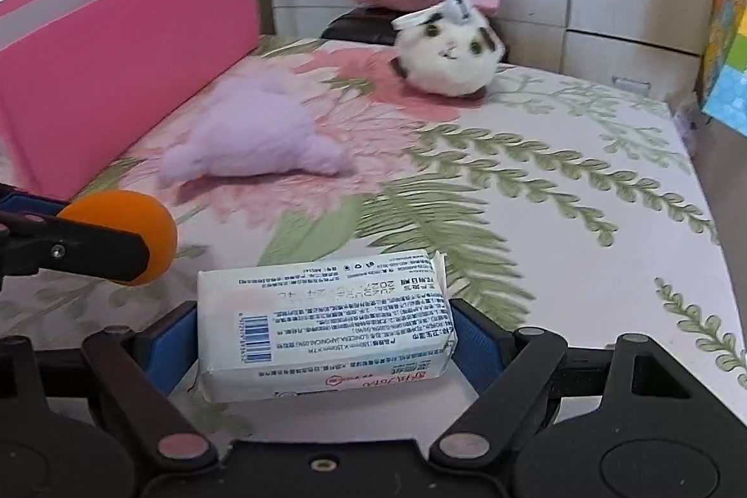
Question: To approach the ball from the side away from the tissue pack, do I come in from the right or left, in the camera view?
Answer: Left.

Question: If you cropped inward from the left edge of this photo, which would be cut off first, the tissue pack or the ball?
Answer: The ball.

Question: Which of the tissue pack or the ball would a ball rolled straight from the camera at constant speed hit first, if aimed at each in turn?
Answer: The tissue pack.

Question: Suppose a person claims the ball is farther from the lens than the tissue pack. Is that person wrong or right?
Answer: Right.

